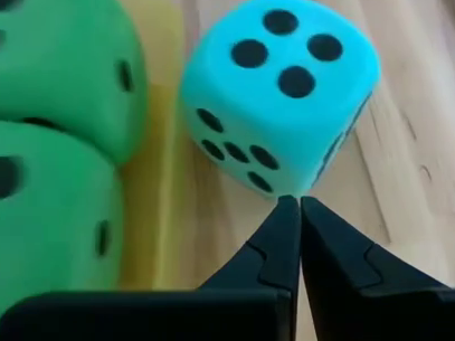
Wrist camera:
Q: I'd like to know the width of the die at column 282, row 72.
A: The die at column 282, row 72: about 83 mm.
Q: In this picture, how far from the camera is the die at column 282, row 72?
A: Somewhere near 170 mm.
